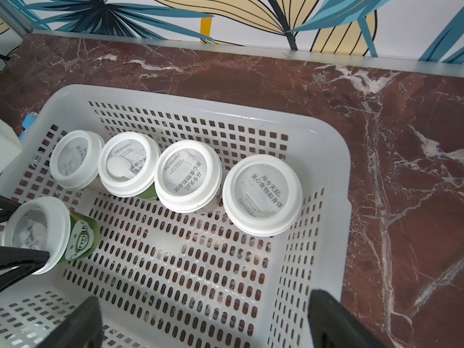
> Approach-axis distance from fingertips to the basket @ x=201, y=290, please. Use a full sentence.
The approach depth from the fingertips to the basket @ x=201, y=290 is about 126 millimeters.
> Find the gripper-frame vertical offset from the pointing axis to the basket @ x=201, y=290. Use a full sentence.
The gripper's vertical error to the basket @ x=201, y=290, expressed in its own frame, is 157 millimeters down.
